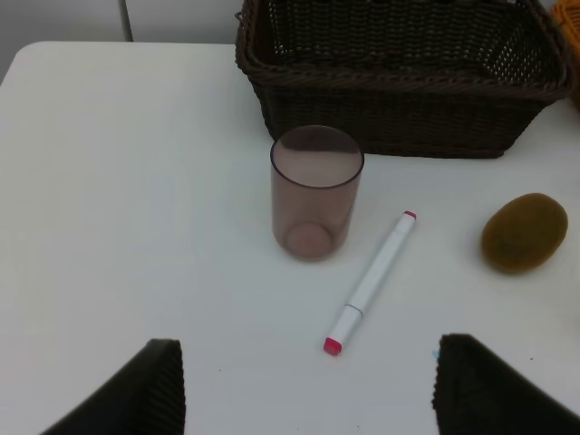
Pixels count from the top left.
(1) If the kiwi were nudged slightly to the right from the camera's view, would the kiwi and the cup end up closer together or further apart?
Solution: Further apart.
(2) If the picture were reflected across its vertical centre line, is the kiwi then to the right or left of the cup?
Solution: Left.
